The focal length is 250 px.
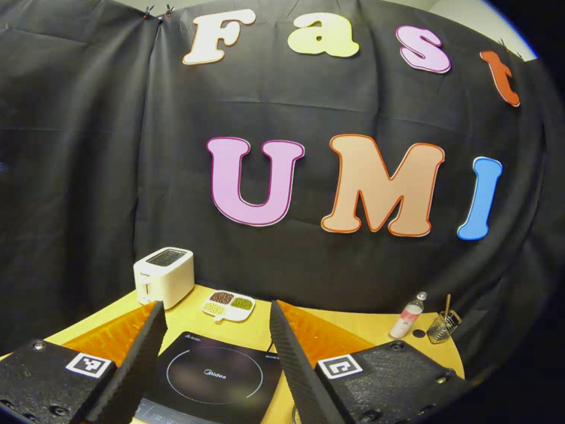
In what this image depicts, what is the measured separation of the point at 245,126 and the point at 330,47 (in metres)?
0.44

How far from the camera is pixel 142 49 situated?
689mm

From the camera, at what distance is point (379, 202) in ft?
2.13

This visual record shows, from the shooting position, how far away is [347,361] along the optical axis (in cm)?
7.9

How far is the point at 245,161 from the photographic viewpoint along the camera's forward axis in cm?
69.5

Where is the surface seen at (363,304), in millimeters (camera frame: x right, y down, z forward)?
(297, 357, 753)

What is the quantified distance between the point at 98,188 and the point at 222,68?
65.7cm

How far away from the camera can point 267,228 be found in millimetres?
726

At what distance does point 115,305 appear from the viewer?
0.54 metres

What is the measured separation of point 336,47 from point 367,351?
85.9cm

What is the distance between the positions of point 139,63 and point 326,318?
1.32 m

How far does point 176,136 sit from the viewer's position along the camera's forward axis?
734mm

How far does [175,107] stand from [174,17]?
24.47 inches

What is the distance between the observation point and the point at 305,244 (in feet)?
2.37

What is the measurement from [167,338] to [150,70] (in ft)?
3.68

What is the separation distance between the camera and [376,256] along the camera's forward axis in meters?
0.70

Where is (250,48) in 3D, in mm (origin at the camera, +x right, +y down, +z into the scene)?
(-67, -638, 653)

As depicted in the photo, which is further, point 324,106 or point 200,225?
point 200,225

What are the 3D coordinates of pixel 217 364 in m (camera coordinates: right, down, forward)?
(-0.111, 0.378, 0.414)

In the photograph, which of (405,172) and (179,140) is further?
(179,140)

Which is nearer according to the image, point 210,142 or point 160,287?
point 160,287
